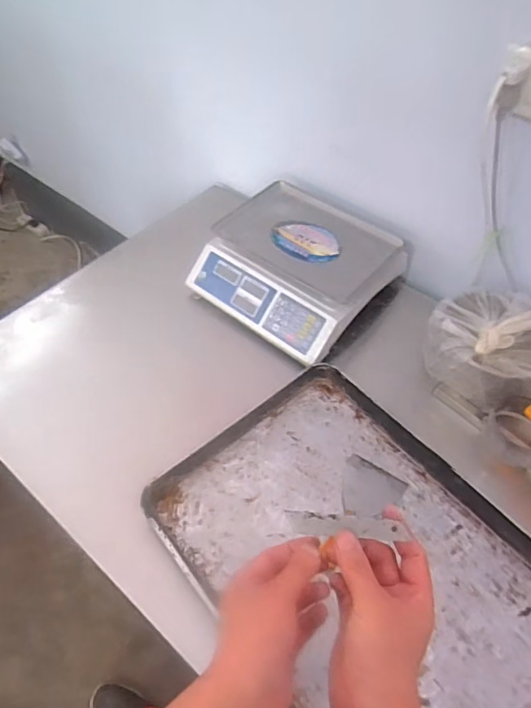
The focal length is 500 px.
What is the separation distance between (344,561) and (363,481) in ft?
1.361

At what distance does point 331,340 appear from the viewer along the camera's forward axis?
0.922 meters

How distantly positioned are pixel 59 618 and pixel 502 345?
1.381 m

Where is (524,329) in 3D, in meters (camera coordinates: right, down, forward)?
(0.440, -0.041, 0.855)

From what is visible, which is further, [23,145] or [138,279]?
[23,145]

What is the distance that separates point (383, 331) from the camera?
3.631ft

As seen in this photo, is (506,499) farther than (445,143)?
No

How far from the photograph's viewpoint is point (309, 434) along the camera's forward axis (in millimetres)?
864

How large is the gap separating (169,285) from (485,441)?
713 millimetres

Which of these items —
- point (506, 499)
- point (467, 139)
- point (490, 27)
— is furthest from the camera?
point (467, 139)

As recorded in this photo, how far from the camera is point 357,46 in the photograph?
1.212 metres

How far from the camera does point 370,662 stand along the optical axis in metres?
0.356

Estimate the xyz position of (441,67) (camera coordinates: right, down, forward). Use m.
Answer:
(0.382, -0.622, 1.088)

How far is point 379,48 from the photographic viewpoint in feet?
3.855

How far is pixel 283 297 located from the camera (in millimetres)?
948

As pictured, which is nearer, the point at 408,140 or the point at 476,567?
the point at 476,567

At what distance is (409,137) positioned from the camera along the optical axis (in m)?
1.202

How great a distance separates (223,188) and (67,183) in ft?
3.625

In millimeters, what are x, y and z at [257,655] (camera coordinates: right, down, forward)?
(-5, 211, 352)

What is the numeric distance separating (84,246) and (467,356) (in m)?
2.121

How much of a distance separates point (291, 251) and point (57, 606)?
121.8 centimetres

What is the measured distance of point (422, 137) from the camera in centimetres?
117.5

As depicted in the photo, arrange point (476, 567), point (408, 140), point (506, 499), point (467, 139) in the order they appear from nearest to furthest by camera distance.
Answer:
point (476, 567), point (506, 499), point (467, 139), point (408, 140)
